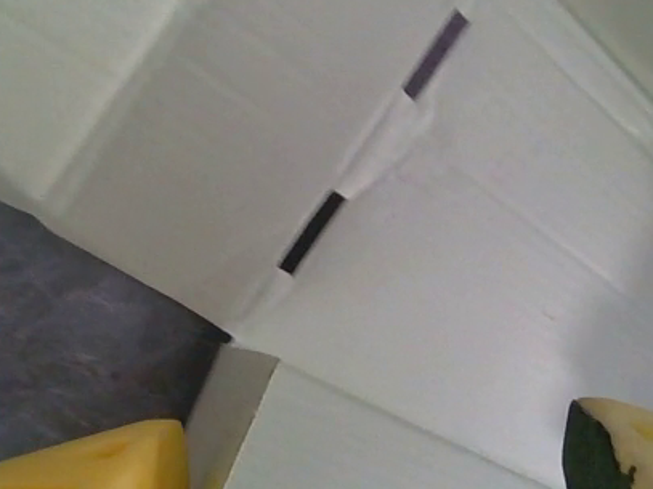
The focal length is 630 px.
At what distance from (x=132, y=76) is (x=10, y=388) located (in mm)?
67

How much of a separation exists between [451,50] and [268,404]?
93mm

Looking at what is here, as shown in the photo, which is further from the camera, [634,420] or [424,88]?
[424,88]

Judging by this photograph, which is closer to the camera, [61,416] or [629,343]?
[61,416]

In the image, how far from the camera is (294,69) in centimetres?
13.4

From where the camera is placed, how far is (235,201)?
139 millimetres

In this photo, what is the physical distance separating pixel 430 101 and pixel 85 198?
7.8cm

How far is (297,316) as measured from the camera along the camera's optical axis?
149 millimetres

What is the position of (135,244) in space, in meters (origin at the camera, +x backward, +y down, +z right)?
(-0.137, 0.000, -0.040)

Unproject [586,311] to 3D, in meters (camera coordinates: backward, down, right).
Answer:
(-0.170, 0.018, 0.071)

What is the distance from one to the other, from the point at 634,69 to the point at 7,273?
15.1 centimetres

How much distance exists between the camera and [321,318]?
15.1 centimetres

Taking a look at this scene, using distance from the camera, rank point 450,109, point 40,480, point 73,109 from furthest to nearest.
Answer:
point 450,109 → point 73,109 → point 40,480

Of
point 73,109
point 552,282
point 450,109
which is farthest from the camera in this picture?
point 552,282

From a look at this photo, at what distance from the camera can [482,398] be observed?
6.69 inches

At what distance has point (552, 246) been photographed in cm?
16.4

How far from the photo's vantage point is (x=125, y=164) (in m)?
0.131

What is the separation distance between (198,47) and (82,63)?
22mm

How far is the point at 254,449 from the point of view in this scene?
149 millimetres

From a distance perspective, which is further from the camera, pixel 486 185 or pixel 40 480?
pixel 486 185

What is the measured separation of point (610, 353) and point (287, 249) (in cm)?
9.7

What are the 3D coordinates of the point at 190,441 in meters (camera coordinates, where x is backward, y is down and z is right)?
(-0.141, 0.042, -0.029)

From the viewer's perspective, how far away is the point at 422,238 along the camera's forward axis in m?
0.153
